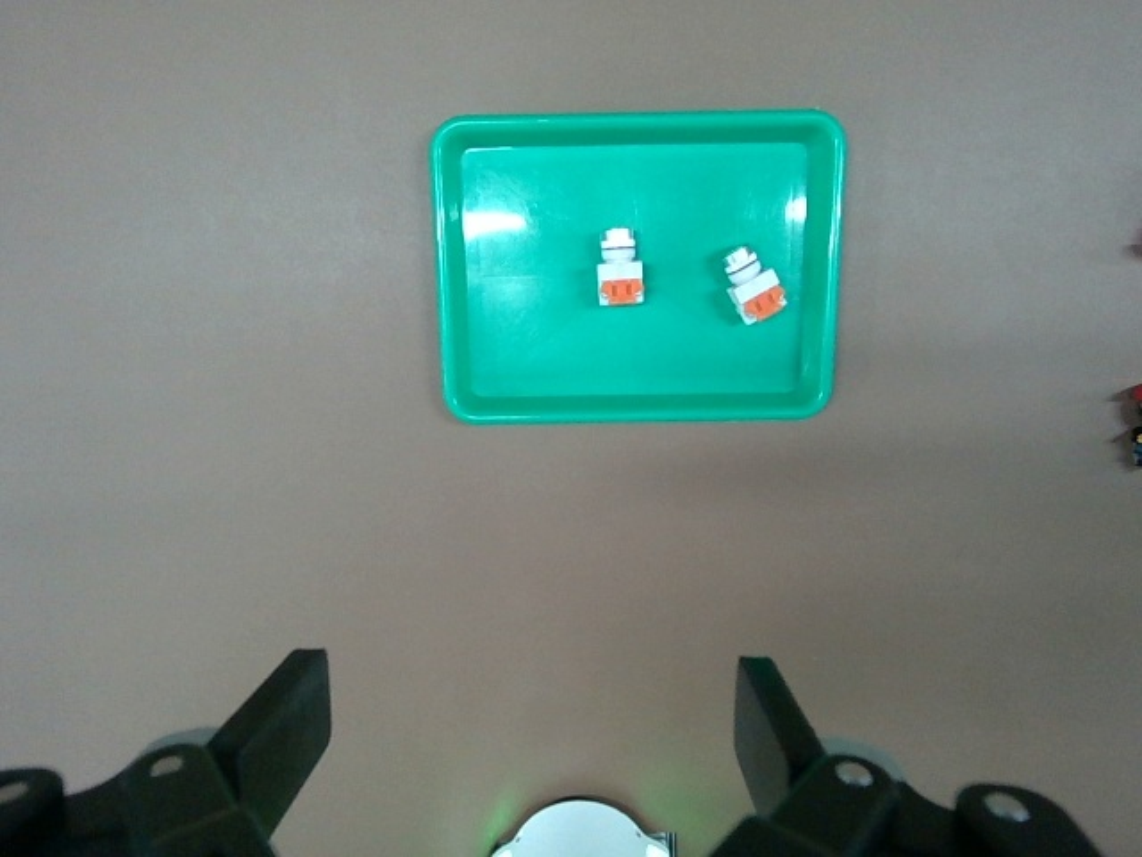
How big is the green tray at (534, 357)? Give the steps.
True size ~ 33.6 cm
Opposite edges: (438, 272), (839, 264)
Apparent size = sqrt((839 - 438)**2 + (272 - 264)**2) = 401 px
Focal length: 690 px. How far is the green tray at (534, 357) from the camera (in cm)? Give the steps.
Depth = focal length * true size / apparent size = 690 * 33.6 / 401 = 57.8 cm
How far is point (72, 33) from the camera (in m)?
0.56
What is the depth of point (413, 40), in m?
0.56
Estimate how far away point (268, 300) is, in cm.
60.6
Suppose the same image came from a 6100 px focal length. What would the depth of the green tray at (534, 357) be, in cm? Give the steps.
Depth = focal length * true size / apparent size = 6100 * 33.6 / 401 = 511.1 cm
